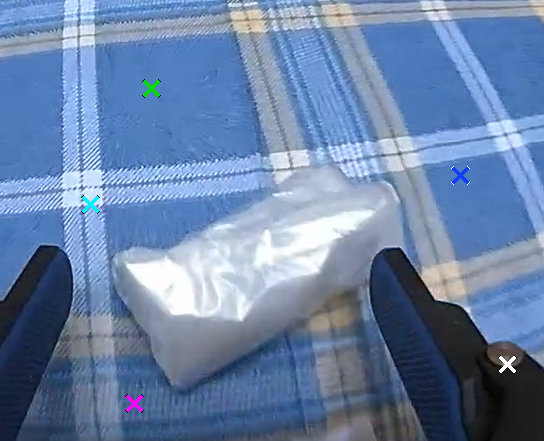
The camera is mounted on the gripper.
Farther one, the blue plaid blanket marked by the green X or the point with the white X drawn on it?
blue plaid blanket marked by the green X

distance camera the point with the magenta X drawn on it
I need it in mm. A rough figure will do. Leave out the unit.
128

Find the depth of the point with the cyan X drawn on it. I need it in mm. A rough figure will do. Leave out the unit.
150

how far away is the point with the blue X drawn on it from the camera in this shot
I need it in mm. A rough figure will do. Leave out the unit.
169

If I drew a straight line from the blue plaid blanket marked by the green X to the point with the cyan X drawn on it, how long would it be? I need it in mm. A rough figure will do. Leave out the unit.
49

